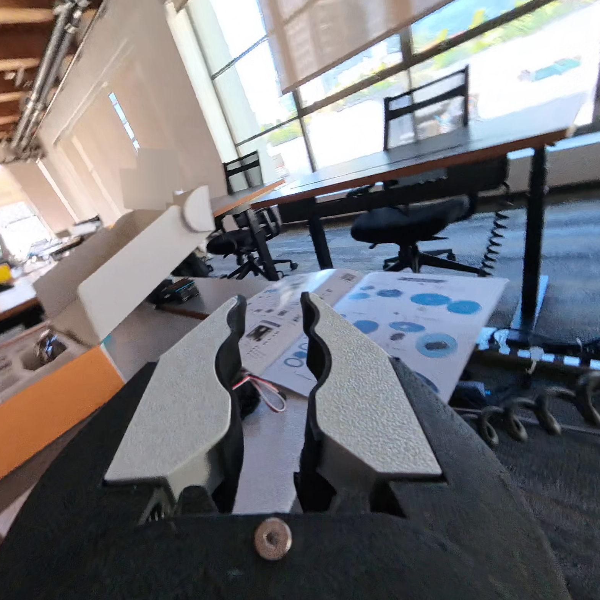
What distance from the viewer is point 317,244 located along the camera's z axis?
192.7 centimetres

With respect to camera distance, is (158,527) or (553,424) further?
(553,424)

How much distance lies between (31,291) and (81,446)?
5.620 feet

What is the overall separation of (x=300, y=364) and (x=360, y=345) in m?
0.298

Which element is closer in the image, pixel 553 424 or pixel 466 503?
pixel 466 503

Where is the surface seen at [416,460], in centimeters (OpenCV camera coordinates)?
(2.5, 3.5, 6.5)

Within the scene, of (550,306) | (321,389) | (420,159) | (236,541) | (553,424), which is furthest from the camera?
(550,306)

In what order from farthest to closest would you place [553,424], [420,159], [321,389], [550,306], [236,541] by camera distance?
[550,306]
[420,159]
[553,424]
[321,389]
[236,541]

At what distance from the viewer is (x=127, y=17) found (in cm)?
400.7

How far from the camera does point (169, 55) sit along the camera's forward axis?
3941 millimetres

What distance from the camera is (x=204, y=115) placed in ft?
13.511

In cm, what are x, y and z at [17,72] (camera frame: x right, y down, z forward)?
(-453.3, -359.1, 489.2)

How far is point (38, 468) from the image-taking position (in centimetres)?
34.6

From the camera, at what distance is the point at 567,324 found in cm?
131.8

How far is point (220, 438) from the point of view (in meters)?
0.067

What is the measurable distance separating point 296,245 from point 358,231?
184.3 centimetres

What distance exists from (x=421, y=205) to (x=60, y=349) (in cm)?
171.8

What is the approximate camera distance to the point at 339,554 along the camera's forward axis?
46 mm

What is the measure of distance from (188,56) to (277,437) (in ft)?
16.107

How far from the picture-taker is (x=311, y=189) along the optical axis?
136.9cm

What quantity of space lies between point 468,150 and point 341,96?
287.9cm

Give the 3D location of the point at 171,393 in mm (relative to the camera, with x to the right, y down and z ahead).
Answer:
(-35, 26, 79)

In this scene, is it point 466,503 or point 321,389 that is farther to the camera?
point 321,389
